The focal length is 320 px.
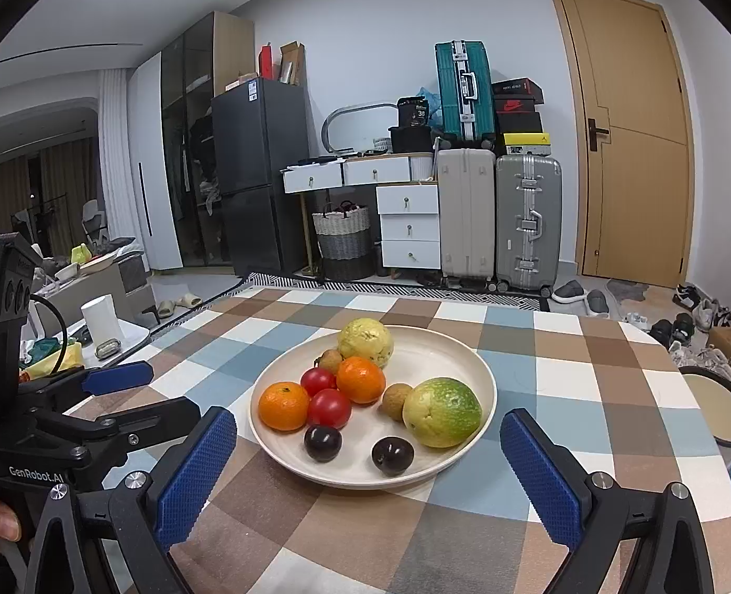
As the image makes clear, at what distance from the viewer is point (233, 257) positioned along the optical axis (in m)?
2.47

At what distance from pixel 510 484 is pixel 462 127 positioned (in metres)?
1.86

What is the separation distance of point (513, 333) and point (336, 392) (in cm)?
23.9

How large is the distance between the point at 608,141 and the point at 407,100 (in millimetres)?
1399

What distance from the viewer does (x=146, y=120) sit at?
240.2cm

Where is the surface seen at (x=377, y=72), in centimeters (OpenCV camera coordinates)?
(8.4, -165.4, 193.2)

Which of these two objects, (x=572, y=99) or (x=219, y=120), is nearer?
(x=572, y=99)

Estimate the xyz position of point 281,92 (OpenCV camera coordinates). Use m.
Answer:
(-0.618, -1.534, 1.991)

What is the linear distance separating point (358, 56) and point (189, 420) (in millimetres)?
2605

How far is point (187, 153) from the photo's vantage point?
94.17 inches

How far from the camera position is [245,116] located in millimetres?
1932

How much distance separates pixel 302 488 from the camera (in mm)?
192

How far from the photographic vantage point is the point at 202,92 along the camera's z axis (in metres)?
2.10

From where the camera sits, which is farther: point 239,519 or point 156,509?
point 239,519

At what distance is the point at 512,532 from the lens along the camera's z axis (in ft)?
0.45

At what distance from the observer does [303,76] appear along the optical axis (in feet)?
7.04

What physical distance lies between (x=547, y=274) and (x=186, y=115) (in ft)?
10.22

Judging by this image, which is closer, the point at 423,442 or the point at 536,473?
the point at 536,473

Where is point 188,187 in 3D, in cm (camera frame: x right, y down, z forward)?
(-162.4, -103.9, 252.9)

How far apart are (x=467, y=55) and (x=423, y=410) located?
1976 mm

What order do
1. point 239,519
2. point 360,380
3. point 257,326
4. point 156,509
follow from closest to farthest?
point 156,509, point 239,519, point 360,380, point 257,326

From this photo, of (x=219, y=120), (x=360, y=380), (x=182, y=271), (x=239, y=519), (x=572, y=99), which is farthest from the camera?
(x=182, y=271)

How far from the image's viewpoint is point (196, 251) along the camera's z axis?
9.189ft
